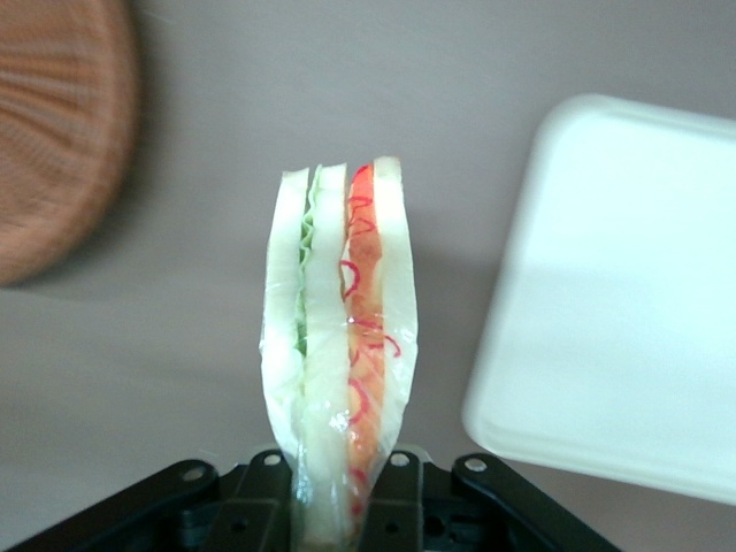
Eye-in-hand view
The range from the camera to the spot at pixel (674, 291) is 31.3 cm.
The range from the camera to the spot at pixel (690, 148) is 28.8 cm.
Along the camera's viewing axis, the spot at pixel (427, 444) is 36.0 cm out.
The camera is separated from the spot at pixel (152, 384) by 36.1 cm.
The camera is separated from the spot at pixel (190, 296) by 33.8 cm.
